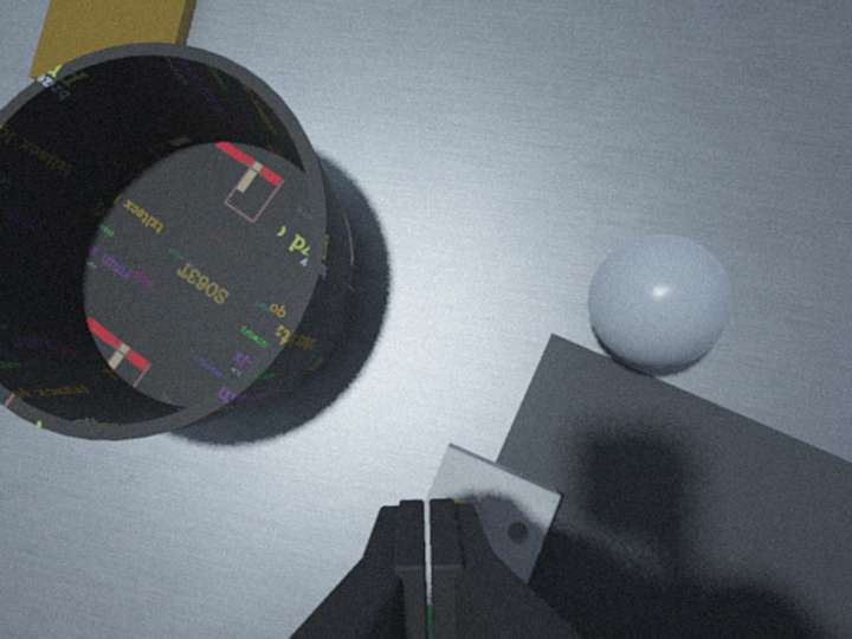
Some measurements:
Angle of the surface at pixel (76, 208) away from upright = 4°
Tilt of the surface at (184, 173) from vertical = 90°
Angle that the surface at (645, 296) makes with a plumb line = 65°
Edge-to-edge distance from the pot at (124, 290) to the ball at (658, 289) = 8.2cm
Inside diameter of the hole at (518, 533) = 0.7cm
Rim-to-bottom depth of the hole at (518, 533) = 0.6cm
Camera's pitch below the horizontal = 80°
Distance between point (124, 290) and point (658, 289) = 19.5cm
